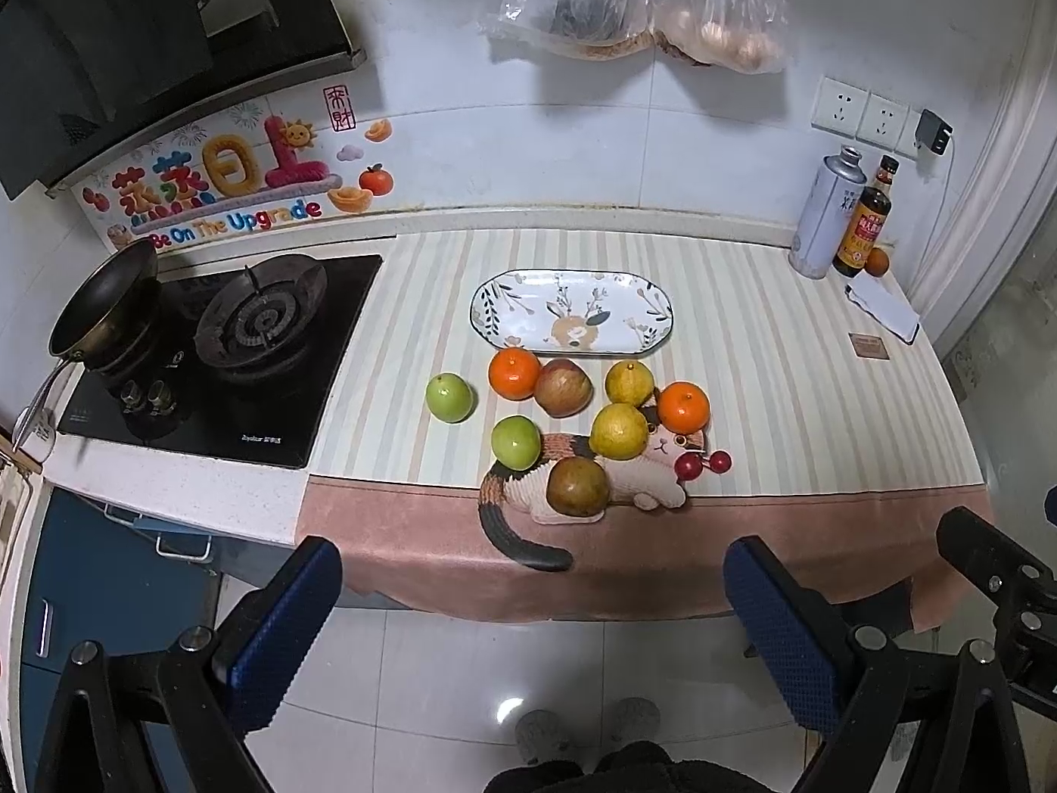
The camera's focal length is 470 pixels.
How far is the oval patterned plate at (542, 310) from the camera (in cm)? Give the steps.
Real span: about 27.9 cm
Edges: (471, 309), (672, 314)
Span in pixels = sqrt((672 - 471)^2 + (314 - 309)^2) = 201 px
Distance from the camera = focal length * real span / span in pixels = 470 * 27.9 / 201 = 65.2 cm
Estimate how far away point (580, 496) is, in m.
0.446
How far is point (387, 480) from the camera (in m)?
0.522
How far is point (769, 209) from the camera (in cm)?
68.7
